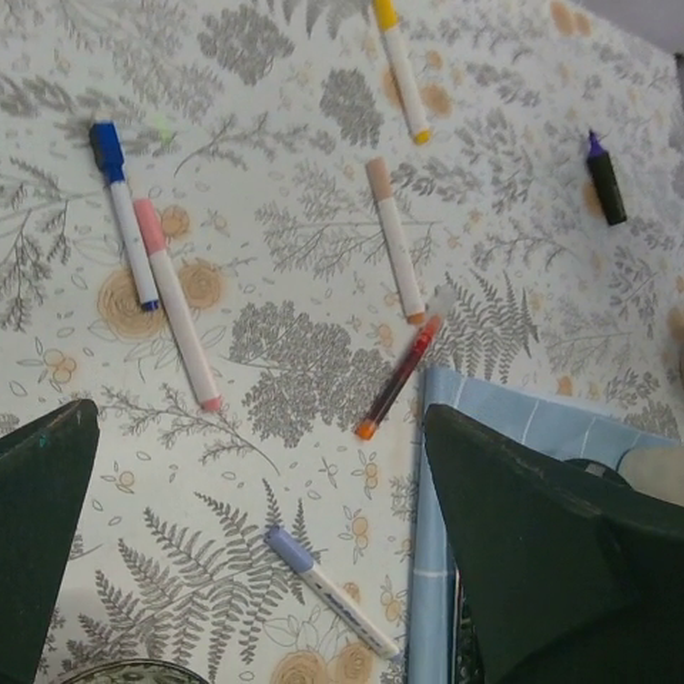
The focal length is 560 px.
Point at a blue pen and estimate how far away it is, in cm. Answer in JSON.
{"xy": [103, 136], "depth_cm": 29.5}
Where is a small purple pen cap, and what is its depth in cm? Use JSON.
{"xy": [294, 555], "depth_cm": 31.9}
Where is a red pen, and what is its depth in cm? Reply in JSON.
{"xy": [442, 299], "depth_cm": 42.0}
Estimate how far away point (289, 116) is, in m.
0.379
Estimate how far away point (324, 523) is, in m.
0.344
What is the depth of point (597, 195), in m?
0.567
